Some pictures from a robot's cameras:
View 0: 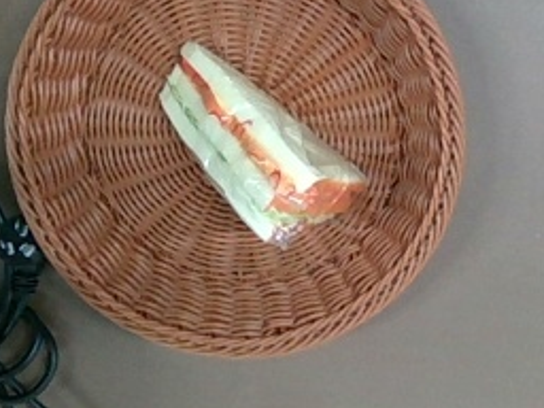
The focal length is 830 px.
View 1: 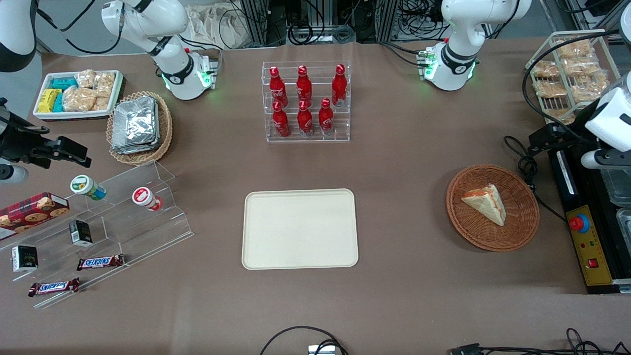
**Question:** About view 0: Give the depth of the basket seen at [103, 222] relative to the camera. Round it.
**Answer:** Roughly 59 centimeters.

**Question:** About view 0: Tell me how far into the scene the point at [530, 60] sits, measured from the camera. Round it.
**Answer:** Roughly 55 centimeters.

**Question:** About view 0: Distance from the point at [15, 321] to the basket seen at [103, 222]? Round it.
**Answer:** Roughly 11 centimeters.

